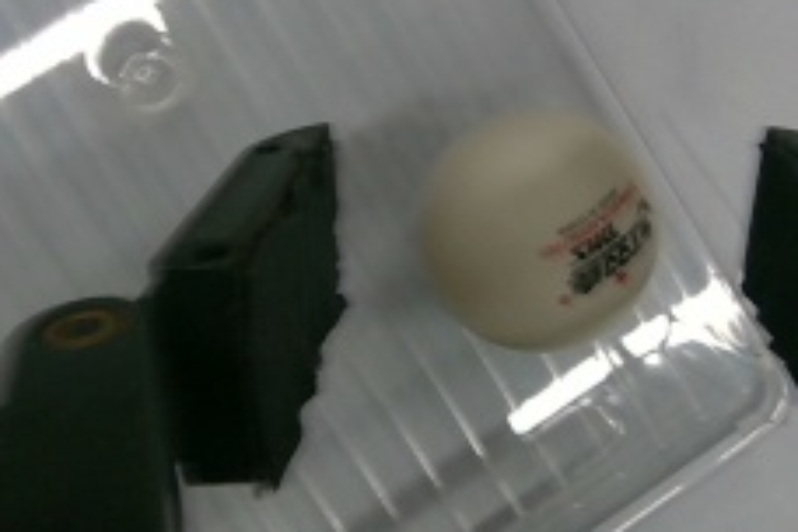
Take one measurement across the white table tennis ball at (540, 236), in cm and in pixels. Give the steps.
Actual size ~ 3.9 cm
Opposite edges: (502, 121), (575, 341)
Size in the image = sqrt((575 - 502)**2 + (341 - 121)**2) = 232 px
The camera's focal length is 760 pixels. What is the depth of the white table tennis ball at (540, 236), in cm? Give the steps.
Distance from the camera = focal length * actual size / size in the image = 760 * 3.9 / 232 = 12.8 cm
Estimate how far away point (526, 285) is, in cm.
12.5
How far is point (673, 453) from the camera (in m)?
0.16
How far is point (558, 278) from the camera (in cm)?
12.5
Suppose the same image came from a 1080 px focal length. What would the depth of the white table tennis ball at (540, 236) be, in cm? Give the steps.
Distance from the camera = focal length * actual size / size in the image = 1080 * 3.9 / 232 = 18.2 cm
